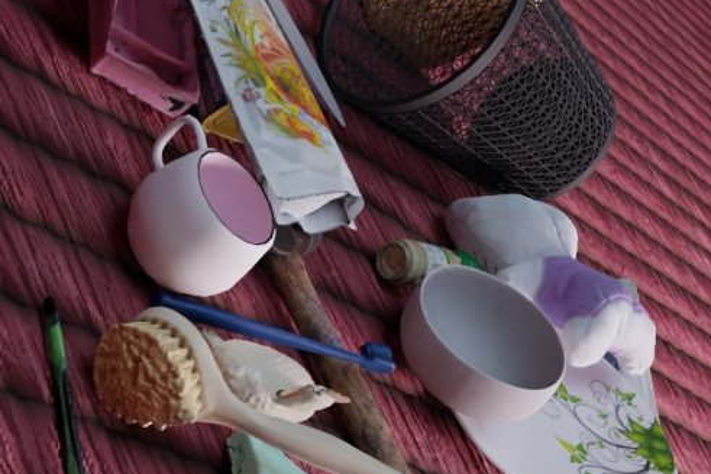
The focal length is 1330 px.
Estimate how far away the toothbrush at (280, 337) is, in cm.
88.4
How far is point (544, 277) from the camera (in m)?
1.146
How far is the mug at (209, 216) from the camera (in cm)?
87.1
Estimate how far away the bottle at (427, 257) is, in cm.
112.4
